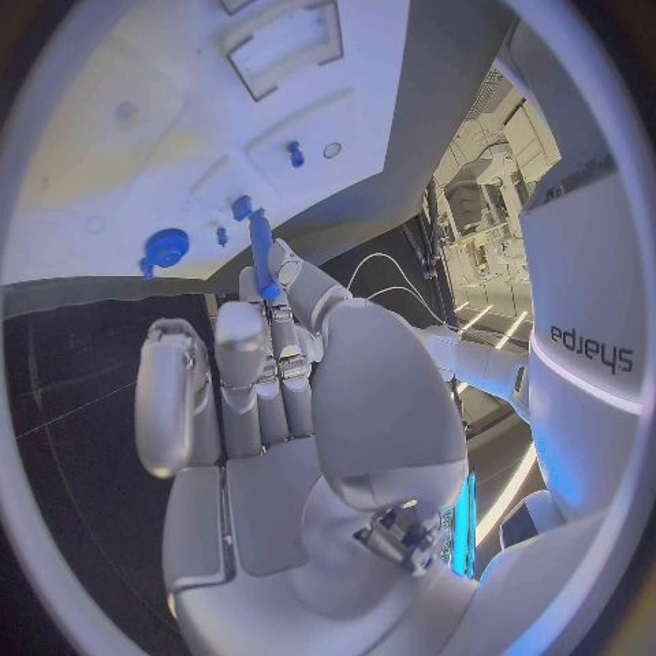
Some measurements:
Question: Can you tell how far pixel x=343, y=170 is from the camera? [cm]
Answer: Roughly 22.9cm.

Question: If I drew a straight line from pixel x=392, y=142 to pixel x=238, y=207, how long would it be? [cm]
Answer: Roughly 22.1cm.

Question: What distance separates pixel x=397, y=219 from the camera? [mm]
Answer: Roughly 554mm.

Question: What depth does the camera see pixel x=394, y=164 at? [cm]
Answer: Roughly 25.5cm.

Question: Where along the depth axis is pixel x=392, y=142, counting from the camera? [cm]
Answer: Roughly 20.1cm.

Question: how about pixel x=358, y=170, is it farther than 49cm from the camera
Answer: No.

